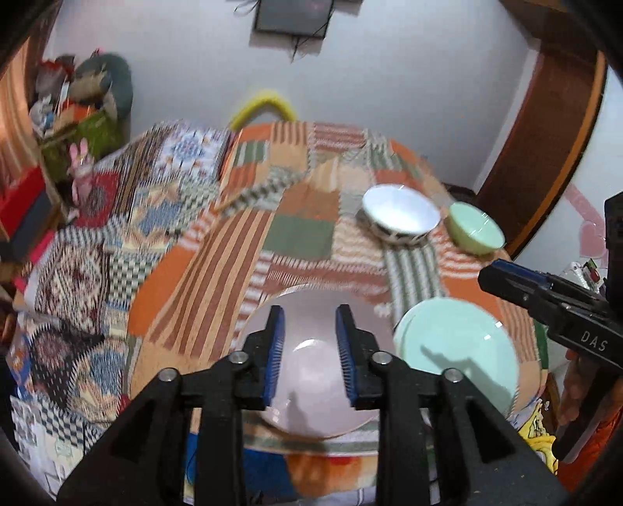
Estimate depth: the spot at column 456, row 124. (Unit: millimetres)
1509 mm
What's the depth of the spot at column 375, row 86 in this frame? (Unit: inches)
49.2 in
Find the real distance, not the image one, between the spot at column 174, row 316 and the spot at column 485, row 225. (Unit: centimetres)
62.9 cm
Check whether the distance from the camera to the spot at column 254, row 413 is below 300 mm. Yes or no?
yes
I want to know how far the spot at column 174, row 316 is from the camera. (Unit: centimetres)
27.8 cm
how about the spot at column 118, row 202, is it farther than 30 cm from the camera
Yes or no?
yes
